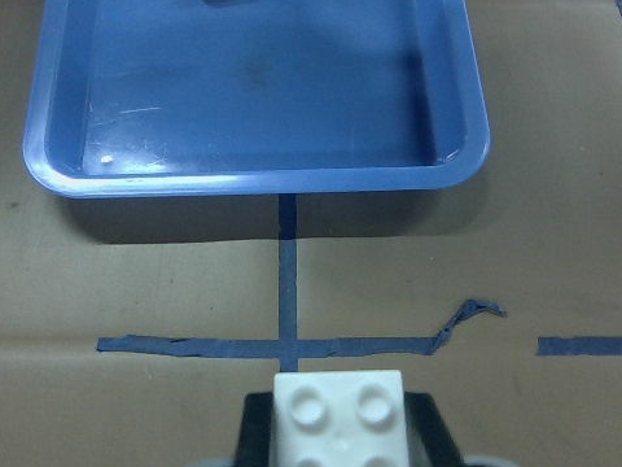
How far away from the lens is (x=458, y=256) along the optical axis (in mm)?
348

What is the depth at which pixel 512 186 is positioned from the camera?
0.366 m

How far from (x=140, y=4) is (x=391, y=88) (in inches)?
7.21

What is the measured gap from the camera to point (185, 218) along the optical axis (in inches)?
13.80

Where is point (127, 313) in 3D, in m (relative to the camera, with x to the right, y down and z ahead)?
(-0.100, 0.043, 0.328)

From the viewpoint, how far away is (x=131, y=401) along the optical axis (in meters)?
0.311

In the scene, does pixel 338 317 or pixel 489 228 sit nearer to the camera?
pixel 338 317

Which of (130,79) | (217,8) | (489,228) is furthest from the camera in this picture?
(217,8)

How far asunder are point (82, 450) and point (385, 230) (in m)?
0.199

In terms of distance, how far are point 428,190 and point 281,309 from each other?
0.103m

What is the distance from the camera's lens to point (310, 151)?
37.1 cm

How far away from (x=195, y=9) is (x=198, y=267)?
188 mm

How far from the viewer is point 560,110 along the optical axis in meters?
0.389

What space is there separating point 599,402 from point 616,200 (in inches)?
4.78

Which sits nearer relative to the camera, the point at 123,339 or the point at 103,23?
the point at 123,339

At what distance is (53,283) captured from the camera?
0.333 meters

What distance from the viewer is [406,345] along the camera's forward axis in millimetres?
327

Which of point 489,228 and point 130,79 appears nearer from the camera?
point 489,228

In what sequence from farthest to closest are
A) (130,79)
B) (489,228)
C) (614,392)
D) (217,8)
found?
(217,8) > (130,79) > (489,228) > (614,392)

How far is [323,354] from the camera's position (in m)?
0.324

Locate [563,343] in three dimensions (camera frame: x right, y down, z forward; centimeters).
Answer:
(13.6, 5.9, 33.1)

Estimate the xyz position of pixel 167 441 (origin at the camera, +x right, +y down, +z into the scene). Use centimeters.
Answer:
(-7.2, 10.4, 30.5)

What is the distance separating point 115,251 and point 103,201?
0.033 metres
